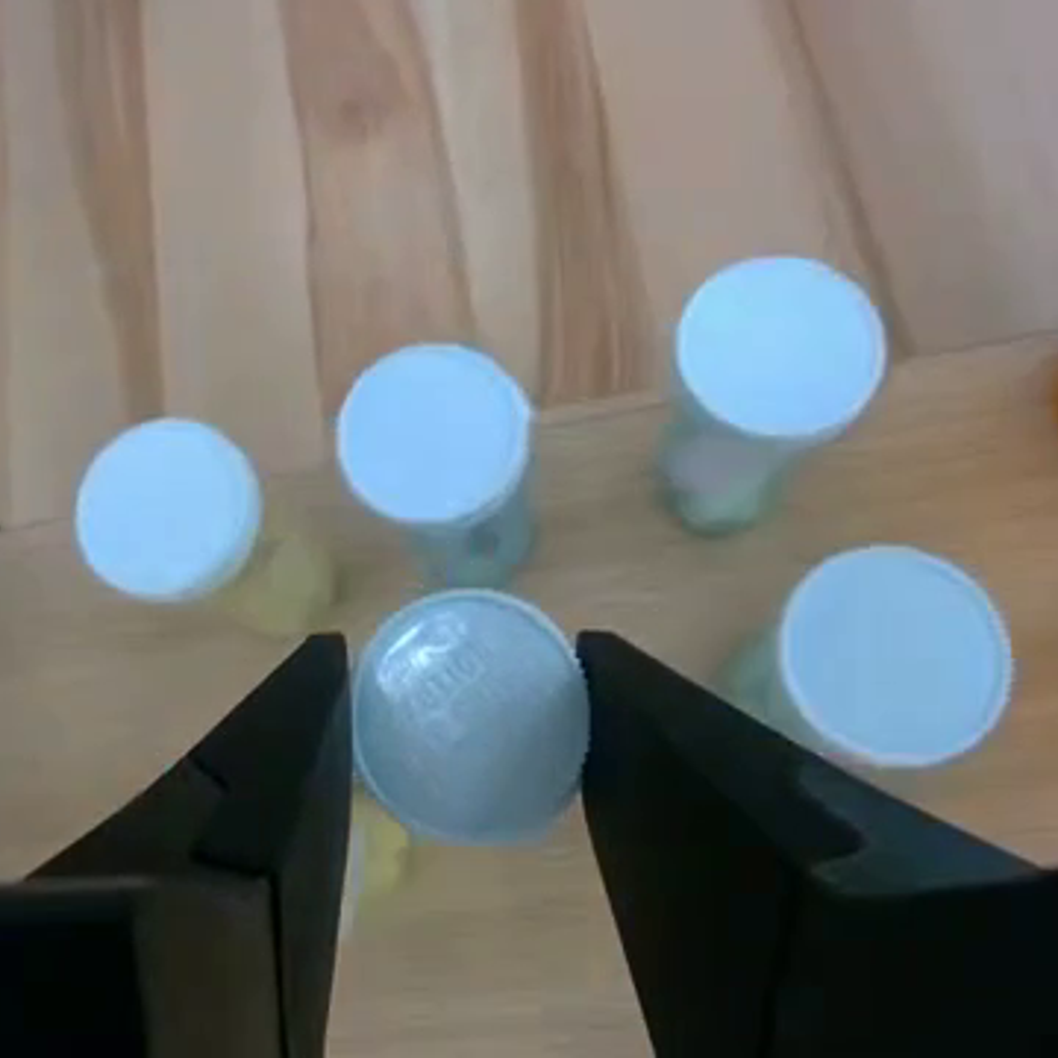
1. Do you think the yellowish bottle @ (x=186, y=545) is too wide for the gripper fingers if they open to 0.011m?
yes
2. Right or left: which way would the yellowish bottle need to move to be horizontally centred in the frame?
right
